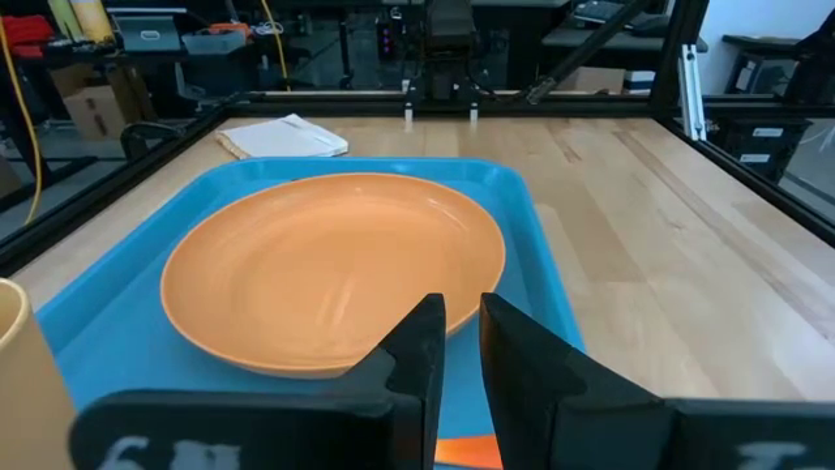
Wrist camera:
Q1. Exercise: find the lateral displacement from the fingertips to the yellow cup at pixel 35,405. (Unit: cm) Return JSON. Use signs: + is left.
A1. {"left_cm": 15.5}

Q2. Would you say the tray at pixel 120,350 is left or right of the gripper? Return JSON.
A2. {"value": "left"}

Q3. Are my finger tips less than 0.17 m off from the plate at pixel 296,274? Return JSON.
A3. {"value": false}

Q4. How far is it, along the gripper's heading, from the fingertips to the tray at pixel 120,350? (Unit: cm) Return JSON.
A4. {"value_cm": 14.1}

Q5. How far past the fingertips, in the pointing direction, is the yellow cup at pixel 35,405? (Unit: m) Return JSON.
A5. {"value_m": 0.029}

